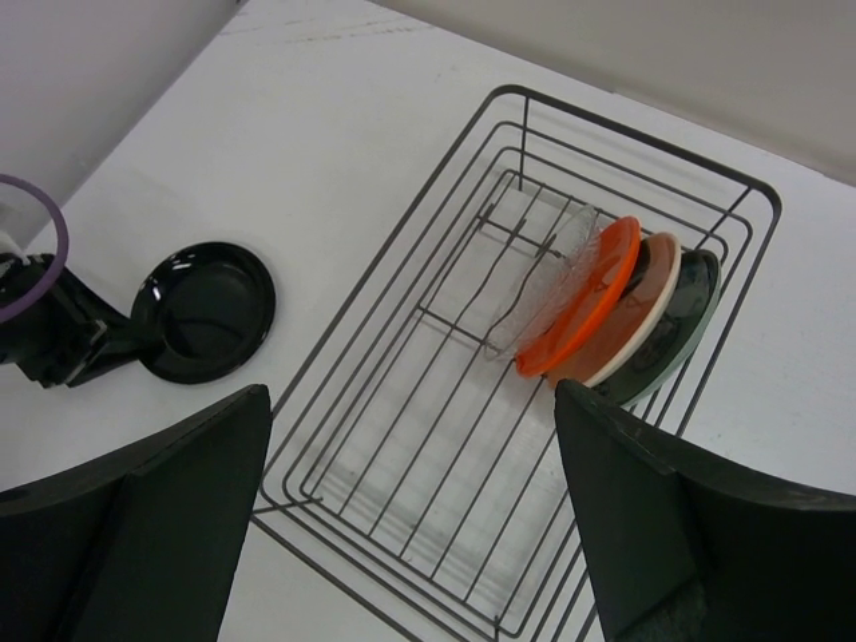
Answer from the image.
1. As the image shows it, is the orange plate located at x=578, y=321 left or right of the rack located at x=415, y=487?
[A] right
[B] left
A
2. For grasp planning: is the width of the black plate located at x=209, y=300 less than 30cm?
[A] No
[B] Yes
B
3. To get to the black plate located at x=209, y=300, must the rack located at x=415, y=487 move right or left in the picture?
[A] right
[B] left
B
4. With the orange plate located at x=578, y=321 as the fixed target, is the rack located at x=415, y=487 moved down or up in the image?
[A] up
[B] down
A
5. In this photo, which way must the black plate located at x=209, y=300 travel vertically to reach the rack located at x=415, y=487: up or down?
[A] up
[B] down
B
